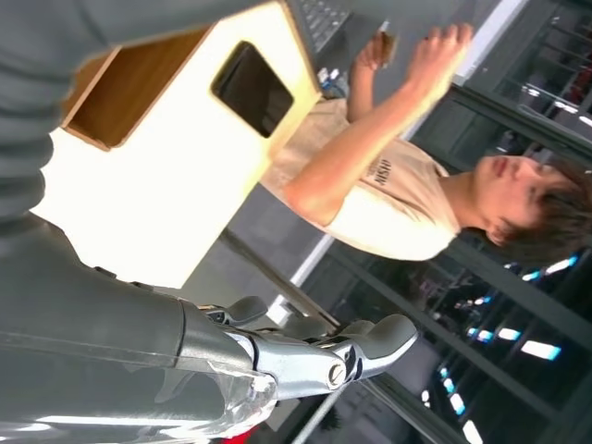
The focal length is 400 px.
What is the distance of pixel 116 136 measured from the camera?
274mm

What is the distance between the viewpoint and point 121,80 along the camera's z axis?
0.274 metres

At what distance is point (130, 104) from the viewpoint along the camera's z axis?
27.3 cm

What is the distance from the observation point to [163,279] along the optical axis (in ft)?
2.062

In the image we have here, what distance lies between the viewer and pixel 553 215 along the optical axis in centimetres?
65.7

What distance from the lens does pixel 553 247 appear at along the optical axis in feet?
2.199
